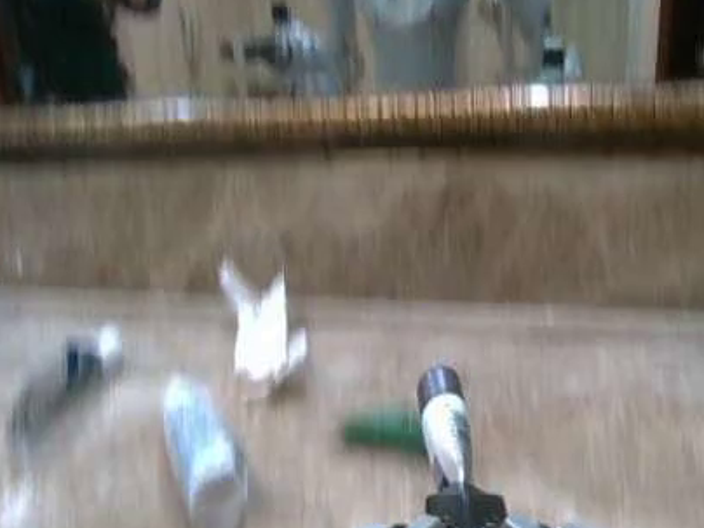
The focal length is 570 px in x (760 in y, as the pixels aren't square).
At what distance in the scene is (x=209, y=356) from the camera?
605 mm

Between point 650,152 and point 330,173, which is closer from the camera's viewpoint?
point 650,152

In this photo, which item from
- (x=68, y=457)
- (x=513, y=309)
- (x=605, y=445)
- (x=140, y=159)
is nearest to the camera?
(x=605, y=445)

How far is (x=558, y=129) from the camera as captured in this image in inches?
21.73

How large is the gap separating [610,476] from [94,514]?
35.5 centimetres

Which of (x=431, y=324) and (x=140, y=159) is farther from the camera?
(x=140, y=159)

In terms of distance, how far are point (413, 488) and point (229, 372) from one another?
0.252 meters

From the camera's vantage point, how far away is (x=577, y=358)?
1.688 feet

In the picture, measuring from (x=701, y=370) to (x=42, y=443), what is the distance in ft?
1.858

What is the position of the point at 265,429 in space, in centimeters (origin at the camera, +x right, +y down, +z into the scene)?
(-6.9, 10.3, 47.3)

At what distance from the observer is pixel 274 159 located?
670mm

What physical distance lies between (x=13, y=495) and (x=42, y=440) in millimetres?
66

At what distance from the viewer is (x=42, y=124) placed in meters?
0.748

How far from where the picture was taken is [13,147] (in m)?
0.772

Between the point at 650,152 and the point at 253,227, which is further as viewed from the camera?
the point at 253,227

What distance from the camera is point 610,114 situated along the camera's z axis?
0.528m

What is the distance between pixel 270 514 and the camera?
38.0cm

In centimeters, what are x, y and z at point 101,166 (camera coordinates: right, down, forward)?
(-30.0, -8.6, 74.7)

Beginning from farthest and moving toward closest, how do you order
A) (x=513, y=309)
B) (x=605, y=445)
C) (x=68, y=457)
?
(x=513, y=309)
(x=68, y=457)
(x=605, y=445)

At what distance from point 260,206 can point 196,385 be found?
195 millimetres

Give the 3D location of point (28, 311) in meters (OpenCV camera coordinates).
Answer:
(-0.401, 0.047, 0.772)

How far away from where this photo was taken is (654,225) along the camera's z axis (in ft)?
1.788

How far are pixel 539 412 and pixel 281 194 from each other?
1.178 feet
